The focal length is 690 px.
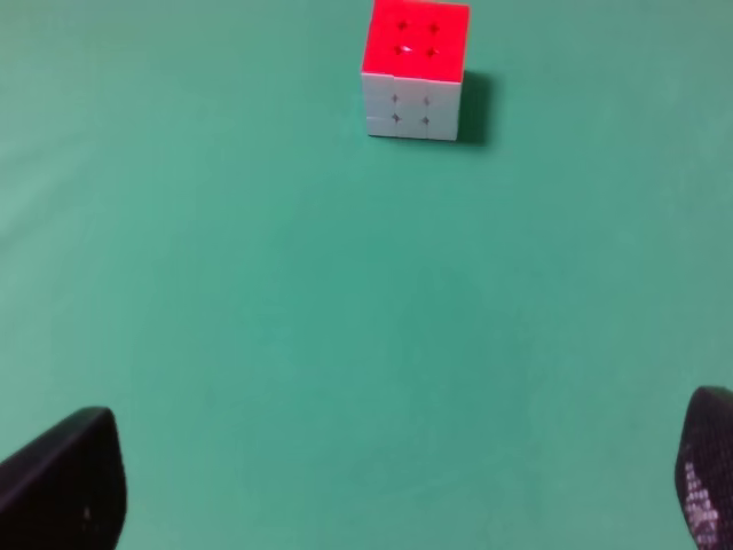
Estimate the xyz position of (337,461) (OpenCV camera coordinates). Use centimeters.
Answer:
(-1.4, 9.6, 35.3)

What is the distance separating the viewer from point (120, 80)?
18.22 inches

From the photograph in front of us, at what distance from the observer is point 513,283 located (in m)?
0.388

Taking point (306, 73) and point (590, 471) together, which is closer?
point (590, 471)

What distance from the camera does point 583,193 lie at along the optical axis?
0.409 meters

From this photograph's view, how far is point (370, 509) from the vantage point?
0.343 metres

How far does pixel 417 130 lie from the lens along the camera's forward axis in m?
0.421

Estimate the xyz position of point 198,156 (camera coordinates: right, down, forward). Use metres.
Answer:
(-0.104, -0.071, 0.435)

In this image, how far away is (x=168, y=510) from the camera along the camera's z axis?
0.348 metres

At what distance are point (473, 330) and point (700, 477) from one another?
0.273 m

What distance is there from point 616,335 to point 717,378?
0.173ft

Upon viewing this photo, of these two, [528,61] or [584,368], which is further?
[528,61]

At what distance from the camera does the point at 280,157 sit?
0.431 m

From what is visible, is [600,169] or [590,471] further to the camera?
[600,169]

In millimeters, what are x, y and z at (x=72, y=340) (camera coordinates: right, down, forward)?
(-161, 38, 388)

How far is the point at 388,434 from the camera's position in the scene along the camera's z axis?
357 mm

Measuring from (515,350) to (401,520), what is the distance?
0.347ft

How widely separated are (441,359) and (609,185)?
0.147m

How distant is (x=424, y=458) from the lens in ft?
1.151

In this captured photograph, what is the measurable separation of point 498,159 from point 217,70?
0.637ft

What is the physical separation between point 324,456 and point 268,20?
297 millimetres
